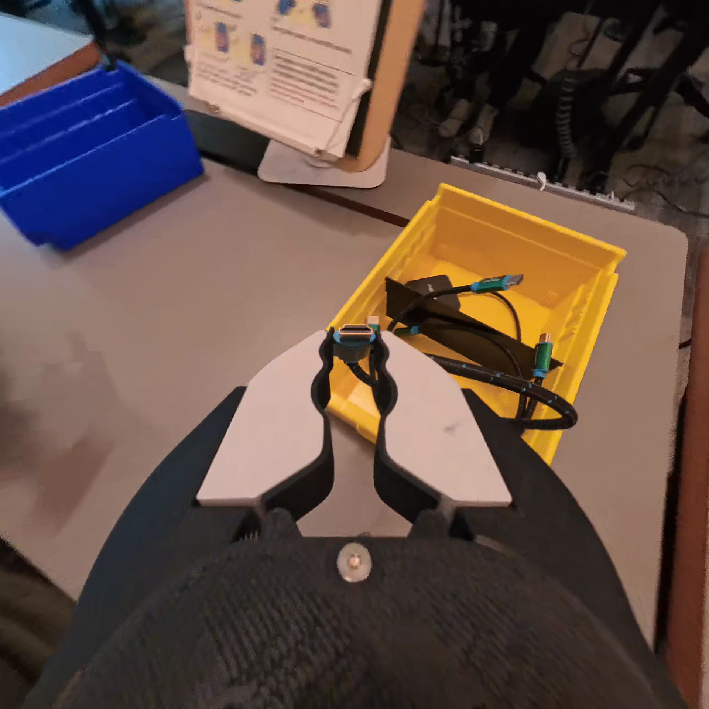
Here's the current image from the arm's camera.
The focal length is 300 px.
<question>How do the spot at pixel column 172, row 6 and the yellow bin at column 537, row 245 compare, which is closer to the camera? Reply in plain English.</question>
<answer>Comparing the spot at pixel column 172, row 6 with the yellow bin at column 537, row 245, the nearer to the camera is the yellow bin at column 537, row 245.</answer>
<question>What is the depth value of the hdmi plug at column 355, row 333? Reply in plain English.</question>
<answer>The range from the camera to the hdmi plug at column 355, row 333 is 12.7cm.</answer>
<question>Seen from the camera, which is farther off, the spot at pixel column 81, row 82 or the spot at pixel column 202, row 407? Reply in plain English.</question>
<answer>Out of the spot at pixel column 81, row 82 and the spot at pixel column 202, row 407, the one further from the camera is the spot at pixel column 81, row 82.</answer>
<question>Please give distance of the spot at pixel column 172, row 6 from the hdmi plug at column 355, row 333. Reply in plain English.</question>
<answer>The Euclidean distance from the spot at pixel column 172, row 6 to the hdmi plug at column 355, row 333 measures 412.7cm.</answer>
<question>Find the distance between the spot at pixel column 633, row 681 and the camera. Reply in plain English.</question>
<answer>Seen from the camera, the spot at pixel column 633, row 681 lies at a depth of 4.0cm.</answer>
<question>which one is more distant the spot at pixel column 16, row 387 or the spot at pixel column 685, row 104
Reply in plain English.</question>
<answer>When the spot at pixel column 16, row 387 and the spot at pixel column 685, row 104 are compared by camera distance, the farther is the spot at pixel column 685, row 104.</answer>
<question>Need depth of the spot at pixel column 184, row 366 from the camera. Reply in plain English.</question>
<answer>The scene depth at the spot at pixel column 184, row 366 is 38.3cm.</answer>
